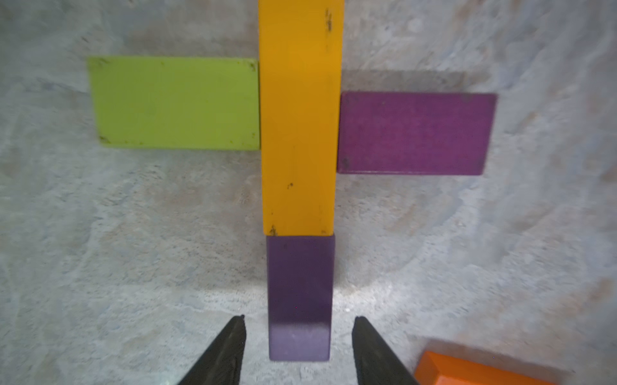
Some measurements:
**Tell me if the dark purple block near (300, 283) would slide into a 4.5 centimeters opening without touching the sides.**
yes

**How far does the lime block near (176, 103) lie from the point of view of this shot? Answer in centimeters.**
It's about 7.8 centimeters away.

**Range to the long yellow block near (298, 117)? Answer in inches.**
About 3.1 inches from the camera.

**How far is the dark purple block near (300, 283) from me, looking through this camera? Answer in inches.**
The camera is 3.7 inches from the dark purple block near (300, 283).

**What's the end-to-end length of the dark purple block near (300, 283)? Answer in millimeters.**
Around 58 millimeters, longest side.

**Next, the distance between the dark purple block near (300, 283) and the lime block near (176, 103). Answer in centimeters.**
Best guess: 8.1 centimeters.

